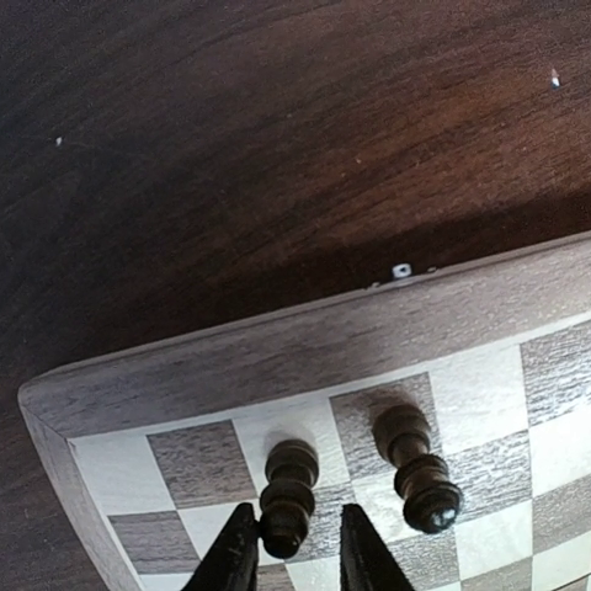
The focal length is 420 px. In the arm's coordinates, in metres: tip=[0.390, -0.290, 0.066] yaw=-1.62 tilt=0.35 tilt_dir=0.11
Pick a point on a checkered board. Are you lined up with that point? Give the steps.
Checkered board: at (553, 419)
Where the gripper would land: (300, 522)
Offset right in the image: about 0.083 m
Offset up in the image: about 0.013 m
Image right, in the arm's axes = (cos(yaw), sin(yaw)) = (cos(-1.62), sin(-1.62)) = (-0.049, -0.999)
Image up, in the arm's axes = (-sin(yaw), cos(yaw)) = (0.999, -0.049)
Move = offset right * image right + offset up * image up = 0.083 * (-0.049, -0.999) + 0.013 * (0.999, -0.049) = (0.009, -0.084) m
Goal = tip + move = (0.390, -0.290) + (0.009, -0.084) = (0.399, -0.374) m
Length of the move = sqrt(0.009^2 + (-0.084)^2) = 0.084 m
Lined up (within 0.02 m)? 0.084 >= 0.02, so no
